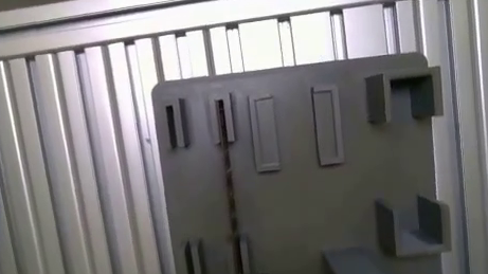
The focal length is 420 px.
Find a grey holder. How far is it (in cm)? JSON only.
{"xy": [421, 233], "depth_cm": 30.9}
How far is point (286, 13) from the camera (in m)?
0.312
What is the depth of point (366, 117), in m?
0.312
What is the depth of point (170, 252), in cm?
33.7
